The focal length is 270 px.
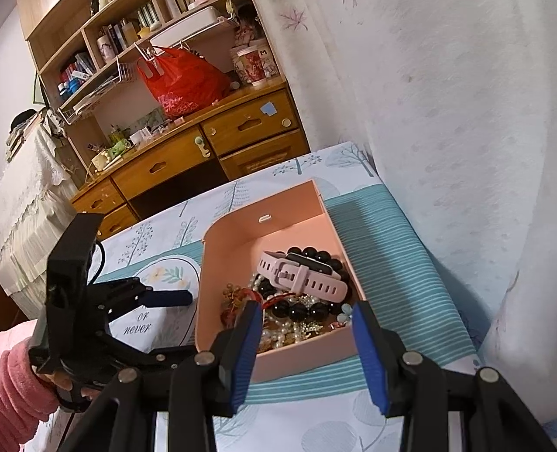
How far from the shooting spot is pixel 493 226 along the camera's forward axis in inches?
6.23

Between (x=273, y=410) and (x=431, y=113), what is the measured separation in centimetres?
23.6

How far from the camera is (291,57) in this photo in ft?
1.685

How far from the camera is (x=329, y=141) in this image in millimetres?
638

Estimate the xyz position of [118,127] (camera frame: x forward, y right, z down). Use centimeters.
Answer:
(136.2, -100.6, -61.5)

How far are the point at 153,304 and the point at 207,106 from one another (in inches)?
39.79

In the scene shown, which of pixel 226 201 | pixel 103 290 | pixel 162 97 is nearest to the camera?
pixel 103 290

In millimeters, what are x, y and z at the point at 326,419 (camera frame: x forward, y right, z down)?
(144, 29, 132)

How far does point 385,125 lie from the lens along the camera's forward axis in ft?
0.677

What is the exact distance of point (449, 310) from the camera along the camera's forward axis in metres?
0.166

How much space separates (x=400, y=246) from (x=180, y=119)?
1084 millimetres

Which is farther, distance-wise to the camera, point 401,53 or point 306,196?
point 306,196

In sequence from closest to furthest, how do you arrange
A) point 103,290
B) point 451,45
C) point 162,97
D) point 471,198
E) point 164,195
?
1. point 451,45
2. point 471,198
3. point 103,290
4. point 162,97
5. point 164,195

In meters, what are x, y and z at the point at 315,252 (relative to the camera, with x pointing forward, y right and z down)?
(0.252, 0.035, 0.025)

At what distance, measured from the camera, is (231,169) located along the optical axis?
1.026 meters

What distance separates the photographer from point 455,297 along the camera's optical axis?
8.97 inches

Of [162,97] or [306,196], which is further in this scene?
[162,97]

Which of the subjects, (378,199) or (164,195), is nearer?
(378,199)

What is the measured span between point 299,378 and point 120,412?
0.154 metres

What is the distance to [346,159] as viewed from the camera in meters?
0.394

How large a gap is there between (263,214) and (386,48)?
0.213 metres

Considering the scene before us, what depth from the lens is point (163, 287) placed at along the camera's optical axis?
32.8cm

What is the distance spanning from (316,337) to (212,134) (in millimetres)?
929
